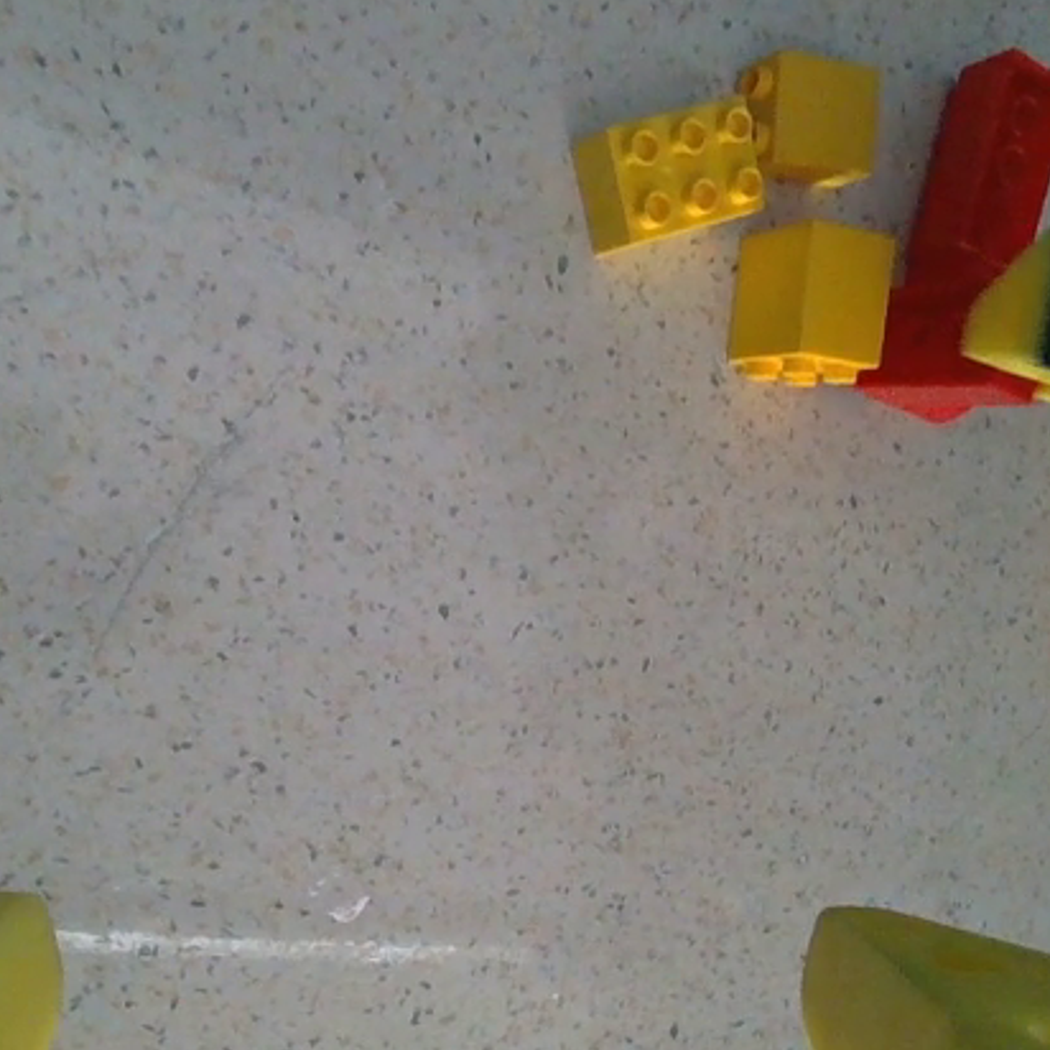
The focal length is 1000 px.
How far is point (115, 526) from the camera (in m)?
0.248
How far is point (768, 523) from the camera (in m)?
0.326
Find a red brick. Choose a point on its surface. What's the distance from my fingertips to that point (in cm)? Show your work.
Where the fingertips would meet: at (428, 954), depth: about 9.3 cm
Red brick: at (964, 235), depth: about 31.2 cm
Ahead = object depth - fingertip depth = 31.2 - 9.3 = 21.9 cm
Right of the fingertips: about 17.3 cm
Down from the fingertips: about -14.7 cm
Straight-line distance = sqrt(ahead^2 + right^2 + down^2) = sqrt(21.9^2 + 17.3^2 + (-14.7)^2) = 31.5 cm
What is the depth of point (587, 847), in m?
0.316
